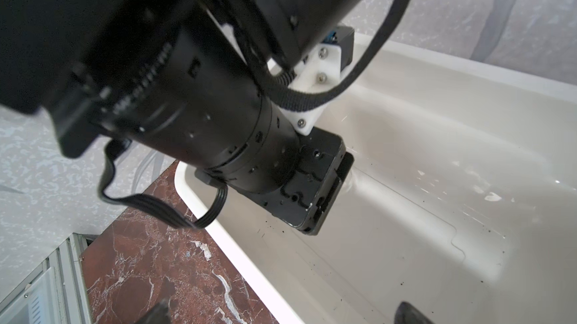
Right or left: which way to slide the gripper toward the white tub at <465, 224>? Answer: My answer: right.
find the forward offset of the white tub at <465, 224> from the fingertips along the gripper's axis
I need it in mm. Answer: Approx. 164 mm.
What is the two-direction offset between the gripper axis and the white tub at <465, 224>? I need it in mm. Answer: Go 236 mm to the right and 81 mm down.
